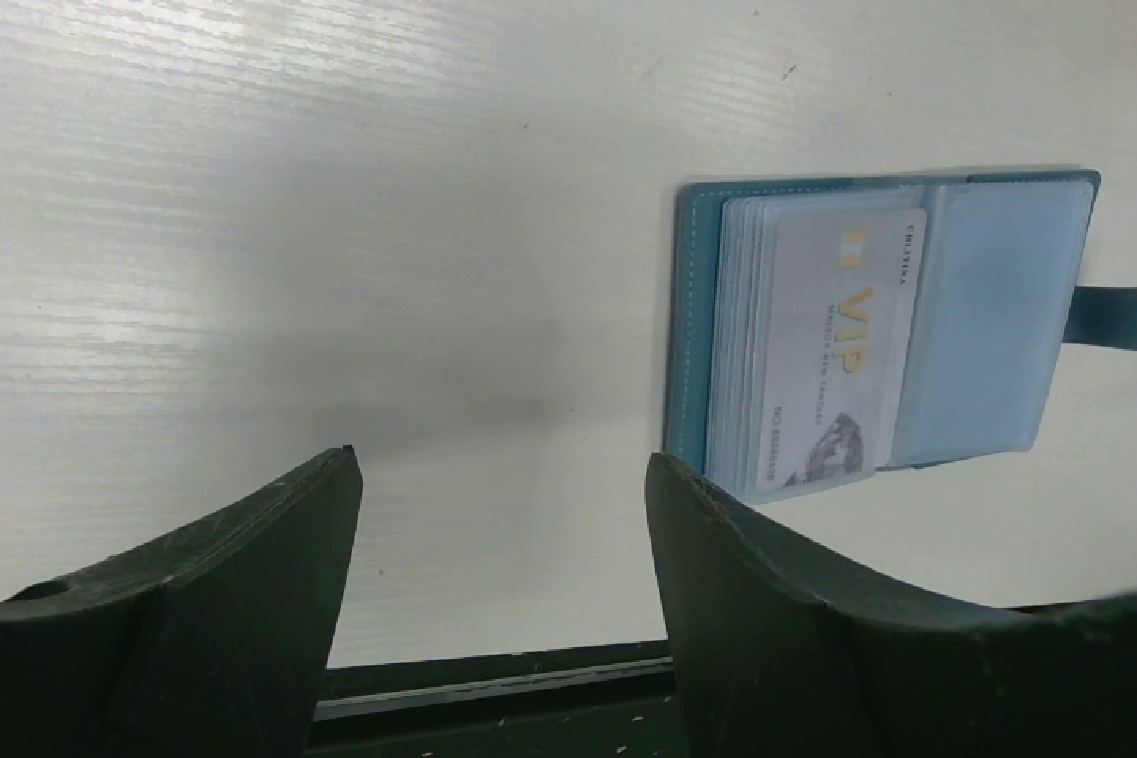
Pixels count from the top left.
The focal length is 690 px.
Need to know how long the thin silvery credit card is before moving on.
88 mm
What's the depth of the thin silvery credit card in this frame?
201 mm
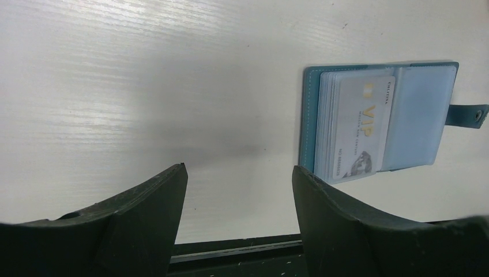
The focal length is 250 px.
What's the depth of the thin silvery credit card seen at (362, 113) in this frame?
206 mm
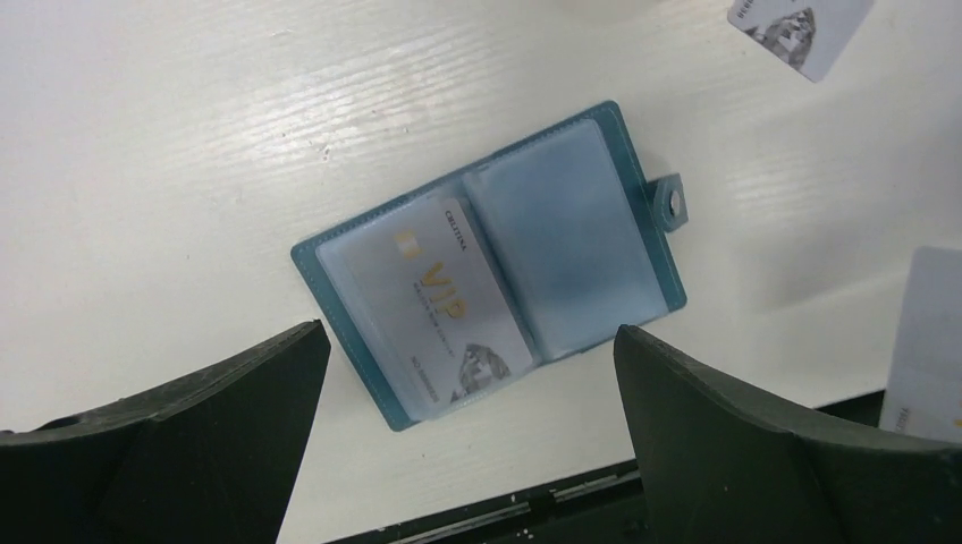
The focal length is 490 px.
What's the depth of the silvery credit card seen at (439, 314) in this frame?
219 mm
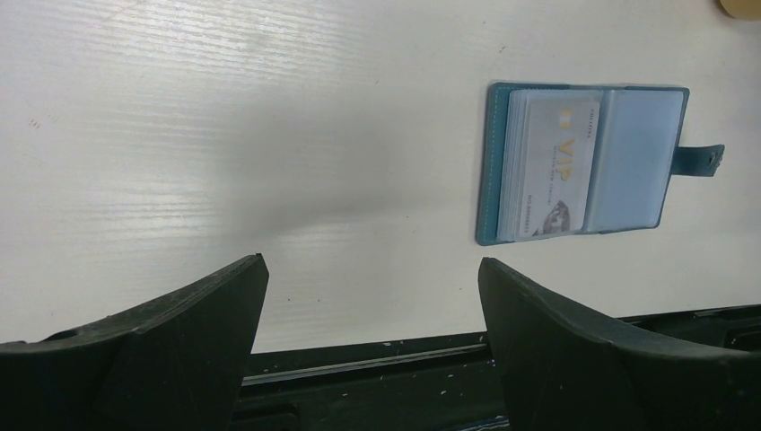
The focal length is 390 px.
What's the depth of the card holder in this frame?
268 mm
